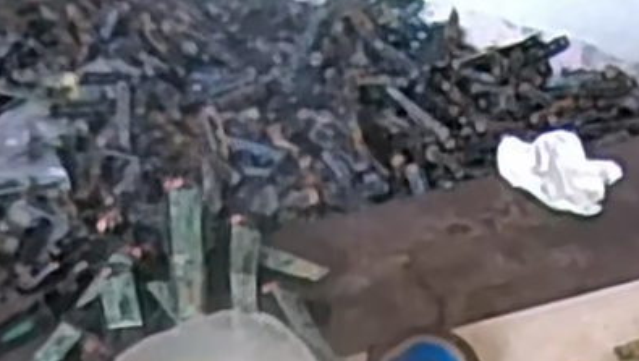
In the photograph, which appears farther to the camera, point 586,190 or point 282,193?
point 282,193

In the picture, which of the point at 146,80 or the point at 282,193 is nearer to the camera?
the point at 282,193

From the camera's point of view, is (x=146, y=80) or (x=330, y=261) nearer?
(x=330, y=261)

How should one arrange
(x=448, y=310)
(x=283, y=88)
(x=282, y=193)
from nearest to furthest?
1. (x=448, y=310)
2. (x=282, y=193)
3. (x=283, y=88)

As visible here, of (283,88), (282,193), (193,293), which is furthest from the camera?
(283,88)

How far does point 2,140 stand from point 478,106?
553 mm

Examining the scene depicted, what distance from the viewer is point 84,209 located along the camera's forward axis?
1.36 m

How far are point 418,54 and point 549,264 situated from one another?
2.843 feet

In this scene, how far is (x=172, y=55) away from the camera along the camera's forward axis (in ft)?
5.07

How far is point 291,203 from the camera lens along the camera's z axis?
1286 millimetres

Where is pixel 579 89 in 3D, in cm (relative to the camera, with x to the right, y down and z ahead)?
(30.9, -10.7, 141.8)

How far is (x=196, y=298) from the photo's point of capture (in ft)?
1.80

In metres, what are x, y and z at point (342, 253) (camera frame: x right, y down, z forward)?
(0.012, 0.039, 0.651)

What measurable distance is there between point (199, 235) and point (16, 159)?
0.88m

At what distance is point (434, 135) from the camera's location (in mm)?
1403

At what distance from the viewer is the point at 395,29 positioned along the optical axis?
1505 mm

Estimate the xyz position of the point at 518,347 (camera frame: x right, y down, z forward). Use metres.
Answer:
(0.094, 0.079, 0.575)

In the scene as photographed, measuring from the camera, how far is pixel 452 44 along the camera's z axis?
58.62 inches

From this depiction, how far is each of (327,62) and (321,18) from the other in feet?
0.28

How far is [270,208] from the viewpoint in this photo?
1.28 meters

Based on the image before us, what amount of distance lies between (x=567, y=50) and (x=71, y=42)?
616 mm

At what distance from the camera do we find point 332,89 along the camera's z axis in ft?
4.70

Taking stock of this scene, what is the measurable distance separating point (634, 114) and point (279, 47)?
44.5 cm
